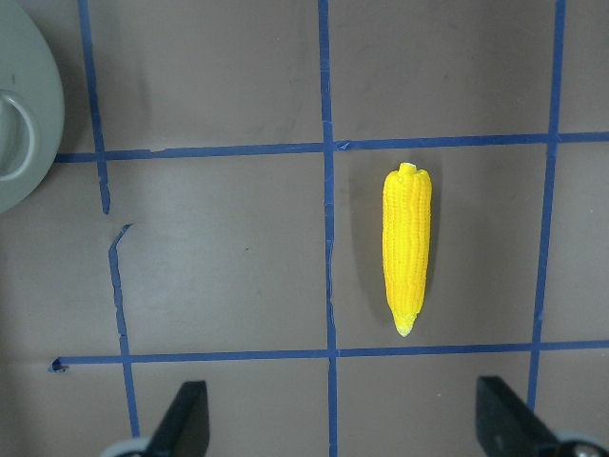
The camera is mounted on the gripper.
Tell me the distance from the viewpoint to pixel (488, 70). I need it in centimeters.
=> Depth: 45.1 centimeters.
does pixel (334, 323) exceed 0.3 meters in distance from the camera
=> Yes
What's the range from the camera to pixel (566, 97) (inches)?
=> Looks like 17.9 inches.
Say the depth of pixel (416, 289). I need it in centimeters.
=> Looks like 46.0 centimeters.
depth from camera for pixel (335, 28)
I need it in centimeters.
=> About 44.3 centimeters from the camera.
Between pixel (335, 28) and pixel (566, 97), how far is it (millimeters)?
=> About 249 millimeters apart.
